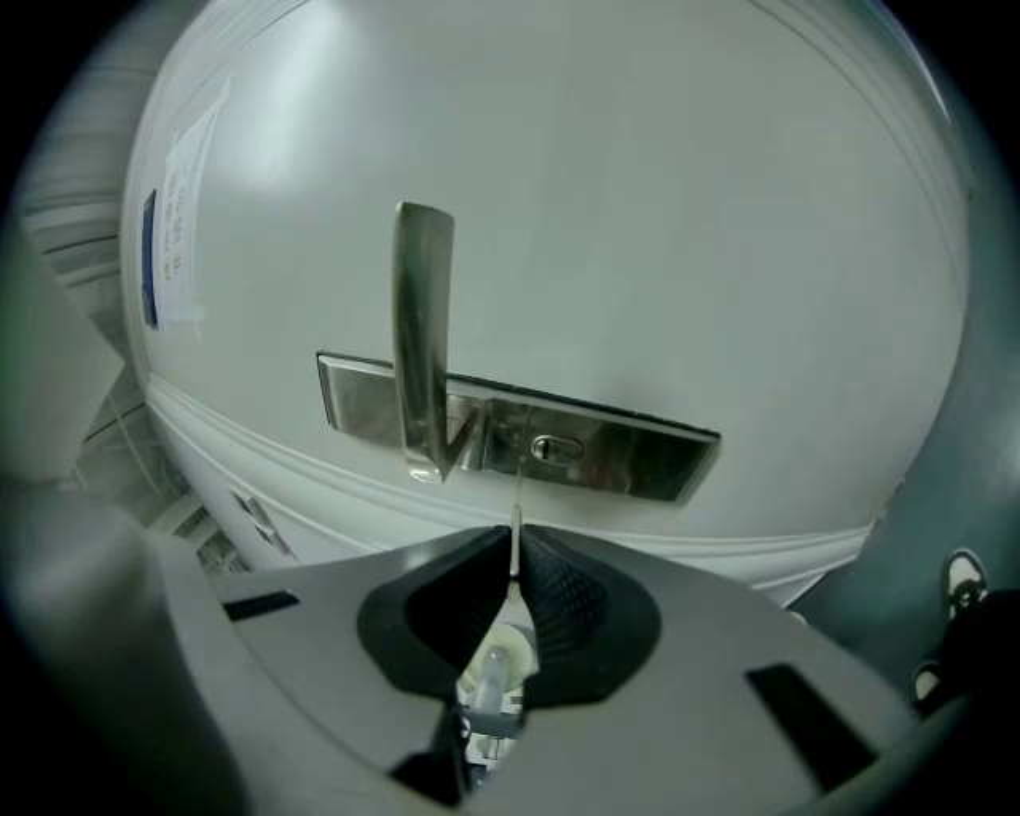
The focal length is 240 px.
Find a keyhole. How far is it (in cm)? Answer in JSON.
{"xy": [555, 450], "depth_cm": 16.6}
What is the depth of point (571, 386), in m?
0.153
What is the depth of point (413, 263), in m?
0.074
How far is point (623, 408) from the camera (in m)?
0.154
